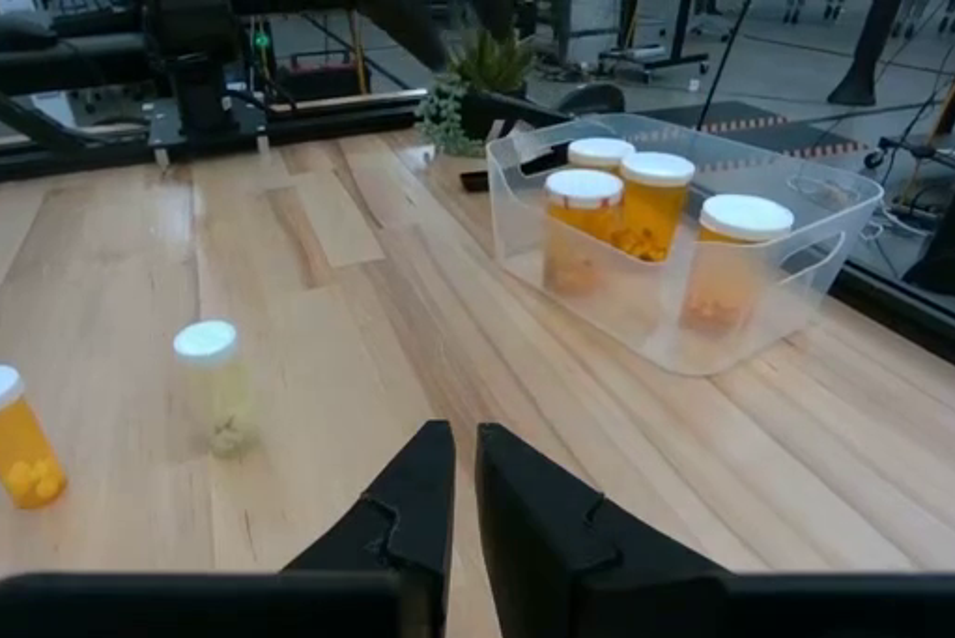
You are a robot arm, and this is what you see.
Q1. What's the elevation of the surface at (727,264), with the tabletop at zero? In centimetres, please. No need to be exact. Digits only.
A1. 7

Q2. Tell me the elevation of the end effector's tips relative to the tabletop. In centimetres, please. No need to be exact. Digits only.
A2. 13

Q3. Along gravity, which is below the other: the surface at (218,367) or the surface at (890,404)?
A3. surface at (890,404)

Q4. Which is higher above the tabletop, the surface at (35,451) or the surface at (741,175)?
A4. surface at (741,175)

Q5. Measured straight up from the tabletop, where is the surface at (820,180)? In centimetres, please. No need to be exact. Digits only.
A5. 8

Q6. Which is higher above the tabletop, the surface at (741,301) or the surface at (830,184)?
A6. surface at (830,184)

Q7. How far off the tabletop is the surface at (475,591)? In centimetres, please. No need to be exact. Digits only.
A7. 0

